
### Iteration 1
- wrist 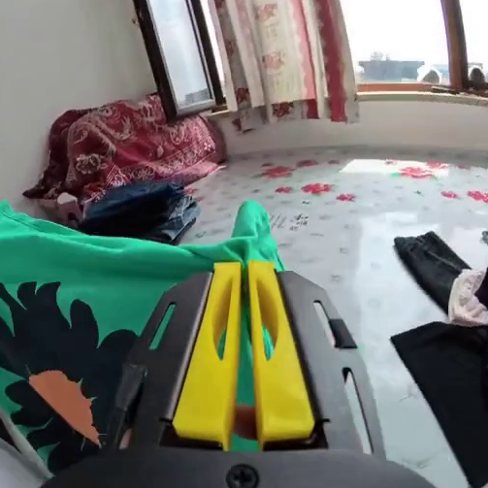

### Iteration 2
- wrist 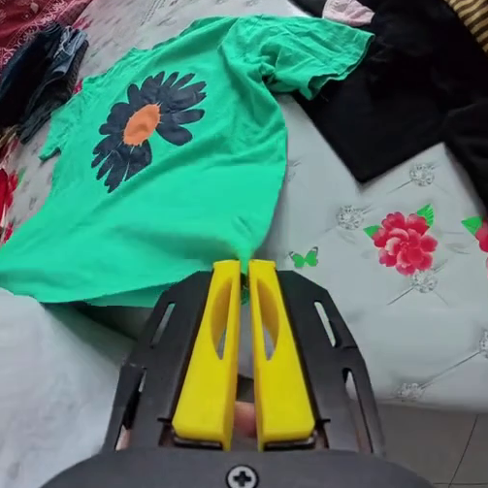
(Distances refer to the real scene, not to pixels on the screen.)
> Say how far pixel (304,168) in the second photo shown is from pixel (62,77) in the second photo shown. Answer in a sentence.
My estimate is 1.00 m.
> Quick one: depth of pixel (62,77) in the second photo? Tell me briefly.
0.79 m from the camera.
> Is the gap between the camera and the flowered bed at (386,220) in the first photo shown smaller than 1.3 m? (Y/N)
Y.
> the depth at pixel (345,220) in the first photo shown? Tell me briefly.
Depth: 1.05 m.
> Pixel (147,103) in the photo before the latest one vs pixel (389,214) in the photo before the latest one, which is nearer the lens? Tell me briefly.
pixel (389,214) in the photo before the latest one
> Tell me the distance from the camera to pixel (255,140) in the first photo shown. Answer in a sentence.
Pixel (255,140) in the first photo shown sits about 2.20 m away.
